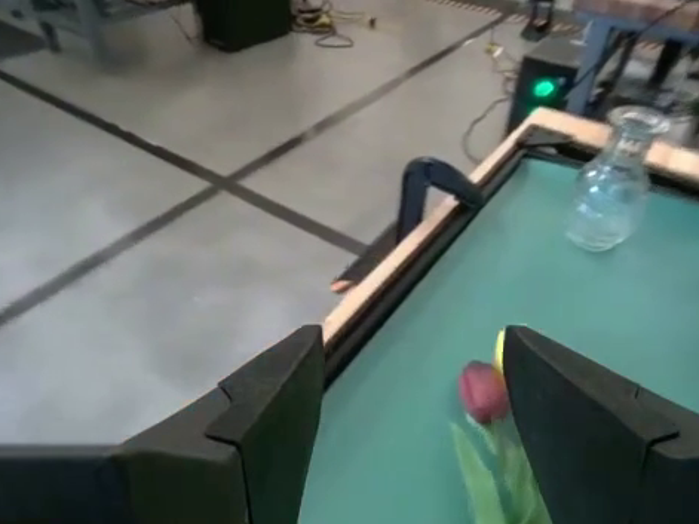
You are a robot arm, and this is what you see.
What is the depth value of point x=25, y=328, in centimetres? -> 151.9 centimetres
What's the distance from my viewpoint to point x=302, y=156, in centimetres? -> 228.7 centimetres
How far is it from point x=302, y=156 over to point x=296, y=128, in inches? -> 11.6 inches
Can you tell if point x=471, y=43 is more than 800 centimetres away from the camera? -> no
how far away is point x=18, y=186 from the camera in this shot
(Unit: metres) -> 2.098 metres
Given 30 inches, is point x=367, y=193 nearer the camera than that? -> no
